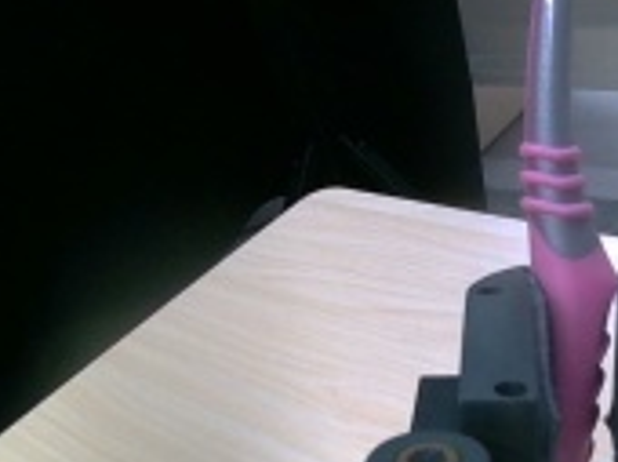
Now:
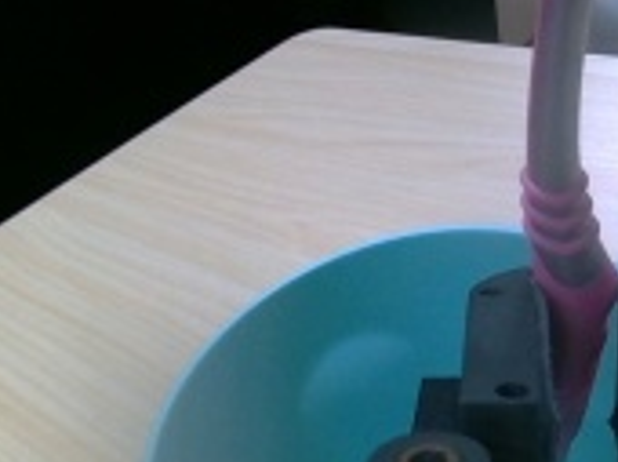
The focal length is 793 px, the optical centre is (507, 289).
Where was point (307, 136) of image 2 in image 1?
[328, 301]
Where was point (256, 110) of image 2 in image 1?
[282, 273]
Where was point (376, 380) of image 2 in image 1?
out of view
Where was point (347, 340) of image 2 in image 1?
out of view
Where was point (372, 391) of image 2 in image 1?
out of view
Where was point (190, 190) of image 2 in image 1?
[233, 352]
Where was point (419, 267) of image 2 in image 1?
out of view
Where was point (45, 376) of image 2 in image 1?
out of view
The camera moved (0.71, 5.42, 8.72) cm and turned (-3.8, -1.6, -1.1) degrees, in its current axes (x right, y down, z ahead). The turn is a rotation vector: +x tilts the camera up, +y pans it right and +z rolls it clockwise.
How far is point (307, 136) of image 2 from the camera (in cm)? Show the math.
In image 1: (328, 301)
Lens distortion: small
With the camera's turn undone = (328, 301) rotated by (3.8, 1.6, 1.1) degrees = (351, 245)
Parallax in y = 245 − 136 = 109 px
Pixels from centre = 245 − 289 = -44 px
Depth = (focal length × move down − pixels from centre × move ahead) ÷ parallax = (793 × 5.42 − (-44) × 8.72) ÷ 109 = (4298.06 − (-383.68)) ÷ 109 = 4681.74 ÷ 109 = 43.0 cm
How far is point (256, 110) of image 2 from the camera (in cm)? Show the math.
In image 1: (282, 273)
Lens distortion: small
With the camera's turn undone = (282, 273) rotated by (3.8, 1.6, 1.1) degrees = (306, 216)
Parallax in y = 216 − 110 = 106 px
Pixels from centre = 216 − 289 = -73 px
Depth = (focal length × move down − pixels from centre × move ahead) ÷ parallax = (793 × 5.42 − (-73) × 8.72) ÷ 106 = (4298.06 − (-636.56)) ÷ 106 = 4934.62 ÷ 106 = 46.6 cm
